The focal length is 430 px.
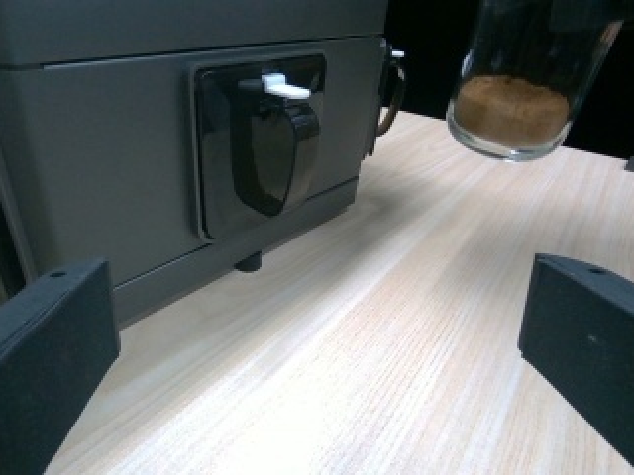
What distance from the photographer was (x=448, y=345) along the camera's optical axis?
198mm

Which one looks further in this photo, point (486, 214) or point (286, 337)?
point (486, 214)

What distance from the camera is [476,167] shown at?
0.397 m

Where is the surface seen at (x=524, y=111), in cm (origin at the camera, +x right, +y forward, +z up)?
(9.3, 20.2, 5.7)

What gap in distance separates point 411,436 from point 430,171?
0.862 feet

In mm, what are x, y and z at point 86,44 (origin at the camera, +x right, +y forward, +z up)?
(-65, 116, 55)

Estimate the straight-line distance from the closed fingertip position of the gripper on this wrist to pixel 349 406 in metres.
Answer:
0.075

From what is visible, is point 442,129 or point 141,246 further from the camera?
point 442,129

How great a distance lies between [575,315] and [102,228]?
0.138 metres

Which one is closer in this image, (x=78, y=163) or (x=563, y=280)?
(x=563, y=280)

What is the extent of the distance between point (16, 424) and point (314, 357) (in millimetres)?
132

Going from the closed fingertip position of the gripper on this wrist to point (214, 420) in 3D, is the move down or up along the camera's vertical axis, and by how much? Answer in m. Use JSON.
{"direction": "down", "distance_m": 0.057}

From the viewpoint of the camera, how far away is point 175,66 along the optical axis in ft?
0.465

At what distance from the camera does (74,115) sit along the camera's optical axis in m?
0.121

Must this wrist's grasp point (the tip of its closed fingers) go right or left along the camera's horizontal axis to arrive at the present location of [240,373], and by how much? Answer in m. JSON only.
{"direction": "left", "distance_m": 0.031}

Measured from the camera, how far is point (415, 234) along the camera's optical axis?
0.915 feet

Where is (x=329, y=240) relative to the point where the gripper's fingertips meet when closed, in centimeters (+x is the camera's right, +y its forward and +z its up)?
(0.7, 14.7, 0.6)

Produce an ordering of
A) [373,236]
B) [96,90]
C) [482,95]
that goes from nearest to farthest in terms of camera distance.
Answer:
[96,90] → [482,95] → [373,236]

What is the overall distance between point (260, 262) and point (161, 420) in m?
0.098

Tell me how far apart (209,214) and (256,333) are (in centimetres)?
5.6

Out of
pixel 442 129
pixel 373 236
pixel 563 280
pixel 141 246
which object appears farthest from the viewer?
pixel 442 129

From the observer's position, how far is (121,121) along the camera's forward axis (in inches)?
5.29

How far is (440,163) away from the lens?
0.395 m

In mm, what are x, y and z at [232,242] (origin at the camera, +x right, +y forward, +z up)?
(-41, 208, -2)

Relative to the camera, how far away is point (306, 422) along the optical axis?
0.154 metres

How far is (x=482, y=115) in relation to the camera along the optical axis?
21.5 centimetres

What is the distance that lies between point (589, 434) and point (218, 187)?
6.69 inches
